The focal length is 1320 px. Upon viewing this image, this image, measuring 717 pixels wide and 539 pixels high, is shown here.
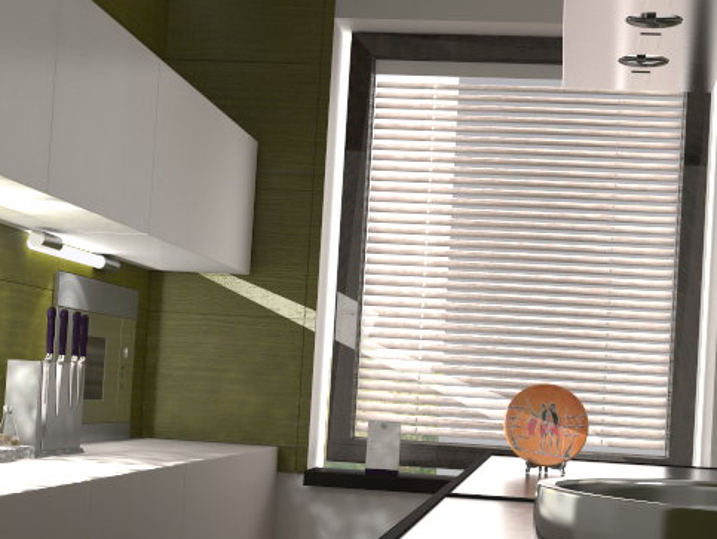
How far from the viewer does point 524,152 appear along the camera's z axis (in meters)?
4.39

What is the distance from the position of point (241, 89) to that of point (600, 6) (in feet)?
7.11

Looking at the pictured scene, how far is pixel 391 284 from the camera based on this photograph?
173 inches

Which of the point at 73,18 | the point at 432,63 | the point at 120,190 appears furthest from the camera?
the point at 432,63

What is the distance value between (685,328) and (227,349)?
1480 millimetres

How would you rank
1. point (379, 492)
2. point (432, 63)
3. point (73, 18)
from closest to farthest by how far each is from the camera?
1. point (73, 18)
2. point (379, 492)
3. point (432, 63)

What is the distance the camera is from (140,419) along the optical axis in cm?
428

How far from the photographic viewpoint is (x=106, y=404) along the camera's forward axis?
154 inches

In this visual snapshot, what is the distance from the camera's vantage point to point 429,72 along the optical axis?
444 cm

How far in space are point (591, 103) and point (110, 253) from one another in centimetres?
166

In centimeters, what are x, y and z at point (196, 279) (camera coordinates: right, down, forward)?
(-53, 4, 431)

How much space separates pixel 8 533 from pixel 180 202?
1468 mm

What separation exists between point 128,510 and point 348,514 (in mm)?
1515

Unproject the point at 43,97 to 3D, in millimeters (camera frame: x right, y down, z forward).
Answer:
(-601, -328, 2562)

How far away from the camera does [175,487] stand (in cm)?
308

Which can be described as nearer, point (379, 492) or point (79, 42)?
point (79, 42)

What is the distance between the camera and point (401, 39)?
445cm

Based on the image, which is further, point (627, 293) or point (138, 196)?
point (627, 293)

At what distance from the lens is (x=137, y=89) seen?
3.10 metres

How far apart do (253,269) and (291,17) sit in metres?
0.83

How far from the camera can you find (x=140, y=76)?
312 cm

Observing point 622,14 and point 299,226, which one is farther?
point 299,226

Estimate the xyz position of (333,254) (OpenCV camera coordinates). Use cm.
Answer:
(-9, -5, 450)
